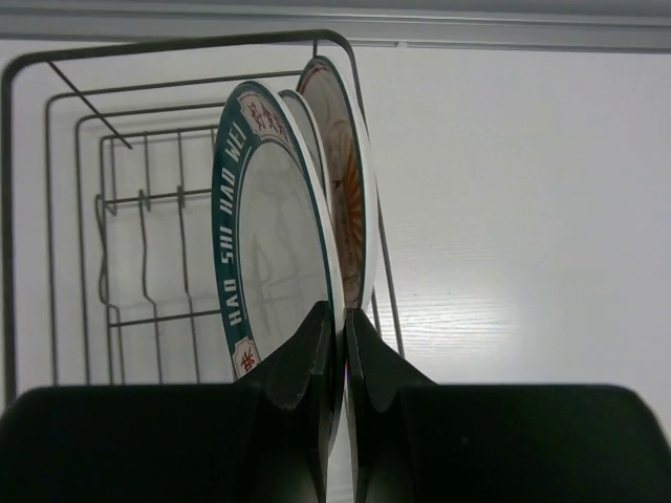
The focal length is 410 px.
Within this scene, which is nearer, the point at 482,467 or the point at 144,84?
the point at 482,467

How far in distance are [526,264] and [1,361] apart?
445mm

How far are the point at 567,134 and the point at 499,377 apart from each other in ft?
0.862

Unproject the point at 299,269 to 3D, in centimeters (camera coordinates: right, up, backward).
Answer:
(-2.0, -0.6, -18.8)

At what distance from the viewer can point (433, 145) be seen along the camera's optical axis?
418 mm

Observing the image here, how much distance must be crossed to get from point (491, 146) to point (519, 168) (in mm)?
37

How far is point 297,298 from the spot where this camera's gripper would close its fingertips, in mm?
49

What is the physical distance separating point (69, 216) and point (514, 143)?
1.448ft

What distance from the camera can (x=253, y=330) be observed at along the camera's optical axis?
0.241 m

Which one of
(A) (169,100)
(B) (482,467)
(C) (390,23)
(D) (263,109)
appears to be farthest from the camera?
(C) (390,23)

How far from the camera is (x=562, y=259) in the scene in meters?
0.406

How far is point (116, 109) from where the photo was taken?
0.399 m

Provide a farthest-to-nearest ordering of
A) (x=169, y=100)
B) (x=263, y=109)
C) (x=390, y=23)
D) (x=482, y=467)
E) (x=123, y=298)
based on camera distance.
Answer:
(x=390, y=23) → (x=169, y=100) → (x=123, y=298) → (x=263, y=109) → (x=482, y=467)

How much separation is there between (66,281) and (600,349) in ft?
1.655

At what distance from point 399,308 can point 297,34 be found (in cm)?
24.7

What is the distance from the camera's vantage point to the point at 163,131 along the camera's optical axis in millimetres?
396

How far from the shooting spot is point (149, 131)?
0.394 metres

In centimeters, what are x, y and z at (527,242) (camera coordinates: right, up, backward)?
(18.3, 1.4, -40.7)

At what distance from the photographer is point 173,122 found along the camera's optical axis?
0.401 m

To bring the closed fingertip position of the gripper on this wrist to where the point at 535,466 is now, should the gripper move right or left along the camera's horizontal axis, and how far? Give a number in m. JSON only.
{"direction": "right", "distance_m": 0.017}

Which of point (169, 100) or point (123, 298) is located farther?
point (169, 100)

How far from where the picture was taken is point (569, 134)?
16.98 inches

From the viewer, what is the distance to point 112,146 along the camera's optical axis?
0.392 metres

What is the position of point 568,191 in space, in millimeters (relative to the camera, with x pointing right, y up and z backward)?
(231, 67, -420)

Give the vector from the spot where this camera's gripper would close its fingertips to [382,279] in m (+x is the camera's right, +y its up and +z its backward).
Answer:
(0.039, 0.000, -0.241)

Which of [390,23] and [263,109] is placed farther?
[390,23]

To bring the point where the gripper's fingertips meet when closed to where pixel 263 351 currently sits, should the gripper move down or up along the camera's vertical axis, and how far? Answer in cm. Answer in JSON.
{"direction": "down", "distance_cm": 3.2}
